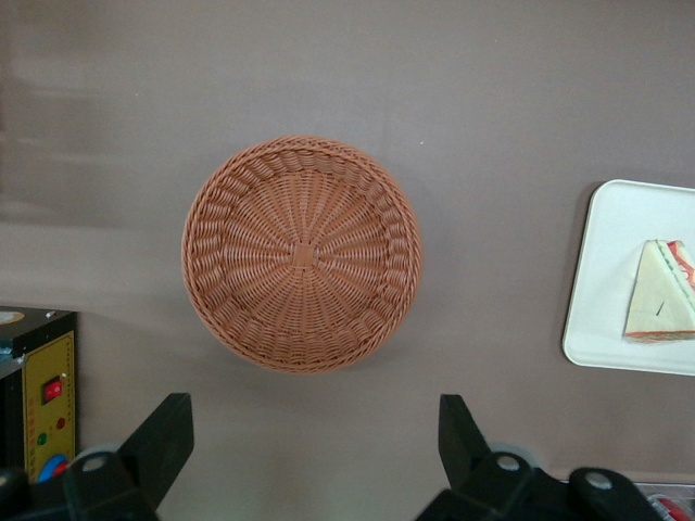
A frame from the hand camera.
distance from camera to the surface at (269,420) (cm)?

Roughly 61 centimeters from the viewpoint.

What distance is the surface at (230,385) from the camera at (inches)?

It's 23 inches away.

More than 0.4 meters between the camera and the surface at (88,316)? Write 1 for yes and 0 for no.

1

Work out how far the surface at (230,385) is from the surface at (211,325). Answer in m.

The distance is about 0.12 meters.

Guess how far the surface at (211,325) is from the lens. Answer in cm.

Its depth is about 53 centimeters.

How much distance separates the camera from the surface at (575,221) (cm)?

Its depth is about 58 centimeters.

